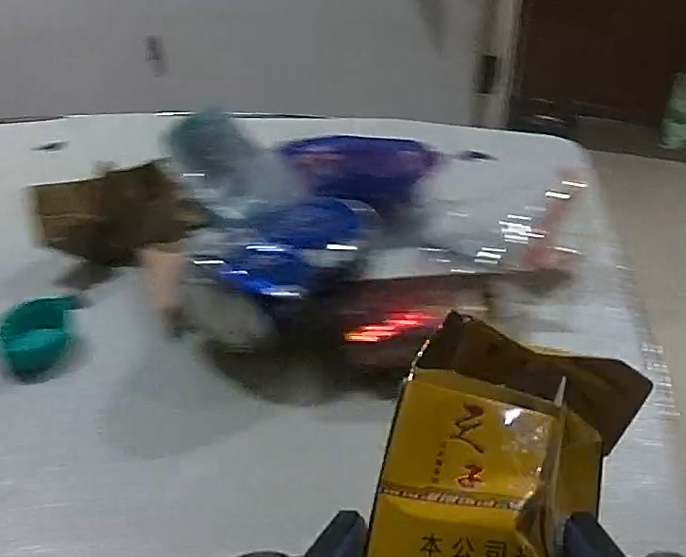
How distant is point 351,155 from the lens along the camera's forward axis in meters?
0.464

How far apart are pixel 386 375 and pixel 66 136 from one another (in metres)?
0.516

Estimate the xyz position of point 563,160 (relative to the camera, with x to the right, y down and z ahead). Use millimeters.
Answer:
(196, -109, 611)

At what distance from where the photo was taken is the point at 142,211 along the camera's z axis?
43.4cm

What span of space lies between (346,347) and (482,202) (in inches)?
9.32

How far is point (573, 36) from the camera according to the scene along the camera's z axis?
2.963 m

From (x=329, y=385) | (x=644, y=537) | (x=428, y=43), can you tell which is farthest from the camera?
(x=428, y=43)

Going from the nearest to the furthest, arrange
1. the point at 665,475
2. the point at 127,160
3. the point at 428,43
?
the point at 665,475 < the point at 127,160 < the point at 428,43

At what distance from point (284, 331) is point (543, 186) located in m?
0.310

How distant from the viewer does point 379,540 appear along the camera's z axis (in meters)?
0.127

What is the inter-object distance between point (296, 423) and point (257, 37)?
1.022 meters

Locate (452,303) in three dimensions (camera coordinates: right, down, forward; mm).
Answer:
(56, 13, 356)

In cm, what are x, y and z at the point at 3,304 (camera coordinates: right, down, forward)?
(-22.0, 1.1, 41.8)

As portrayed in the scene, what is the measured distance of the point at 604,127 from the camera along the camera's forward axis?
3.044 metres

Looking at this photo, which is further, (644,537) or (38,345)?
(38,345)

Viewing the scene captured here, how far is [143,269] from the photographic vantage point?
0.443 m

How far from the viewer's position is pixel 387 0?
1.130 metres

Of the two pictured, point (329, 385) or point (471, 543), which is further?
point (329, 385)

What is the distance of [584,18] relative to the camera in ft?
9.555

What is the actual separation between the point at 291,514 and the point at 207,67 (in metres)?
1.109

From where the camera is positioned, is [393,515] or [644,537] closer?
[393,515]

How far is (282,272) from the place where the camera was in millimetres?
334

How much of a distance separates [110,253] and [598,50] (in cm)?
302.3
